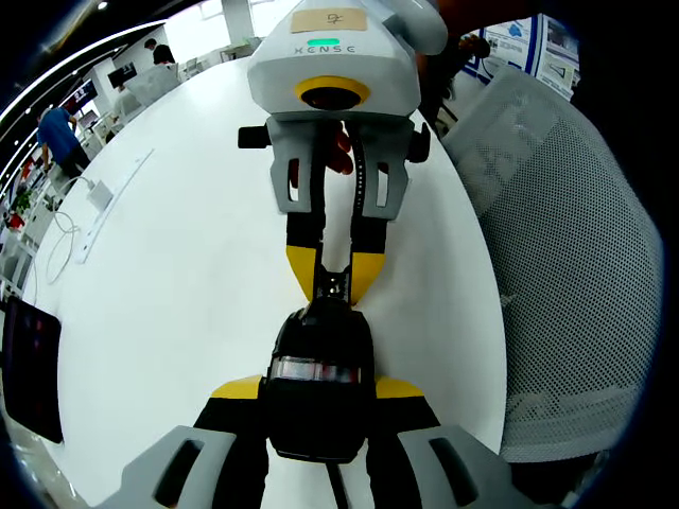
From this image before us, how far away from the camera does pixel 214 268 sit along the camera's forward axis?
197 millimetres

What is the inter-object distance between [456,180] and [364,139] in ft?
0.656

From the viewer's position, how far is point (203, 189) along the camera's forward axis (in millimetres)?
252

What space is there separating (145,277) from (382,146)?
0.866ft

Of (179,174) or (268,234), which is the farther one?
(179,174)

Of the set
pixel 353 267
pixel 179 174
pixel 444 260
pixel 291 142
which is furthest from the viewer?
pixel 179 174

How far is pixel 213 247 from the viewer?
208 mm

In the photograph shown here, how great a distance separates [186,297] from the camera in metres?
0.184

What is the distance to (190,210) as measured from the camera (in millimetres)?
235

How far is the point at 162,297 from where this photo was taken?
0.184m

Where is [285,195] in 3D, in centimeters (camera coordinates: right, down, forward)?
(-2.7, -4.7, 13.8)

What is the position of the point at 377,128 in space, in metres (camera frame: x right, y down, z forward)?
(0.027, -0.079, 0.108)

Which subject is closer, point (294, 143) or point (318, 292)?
point (294, 143)

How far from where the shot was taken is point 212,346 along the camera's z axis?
163 mm

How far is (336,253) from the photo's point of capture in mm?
198

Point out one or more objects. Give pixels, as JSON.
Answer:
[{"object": "grey mesh chair", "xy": [562, 266]}]

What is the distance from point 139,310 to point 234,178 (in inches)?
7.74

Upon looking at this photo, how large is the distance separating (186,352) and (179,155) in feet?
1.144
